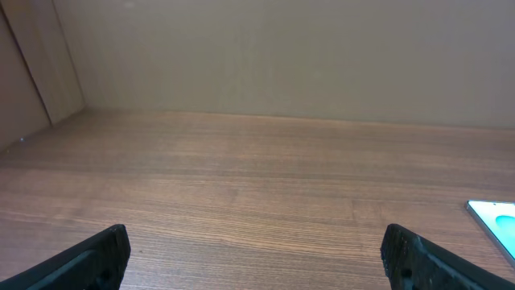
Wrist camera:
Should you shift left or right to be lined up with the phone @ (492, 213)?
right

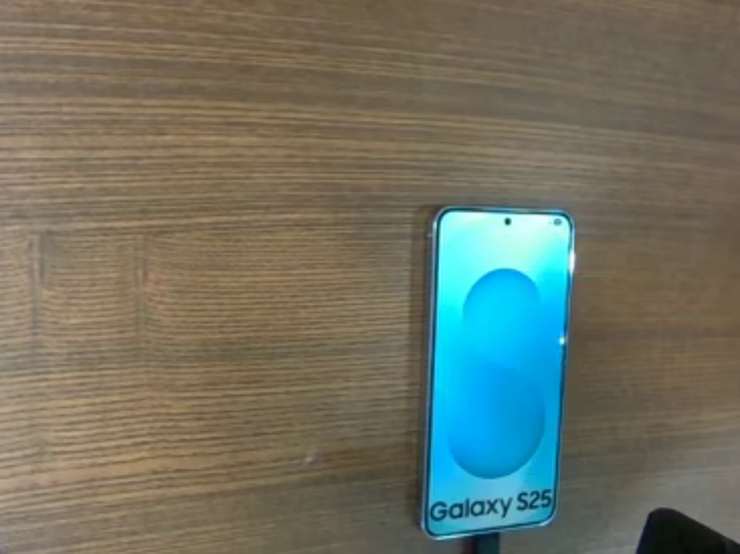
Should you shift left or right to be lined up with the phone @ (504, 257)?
right

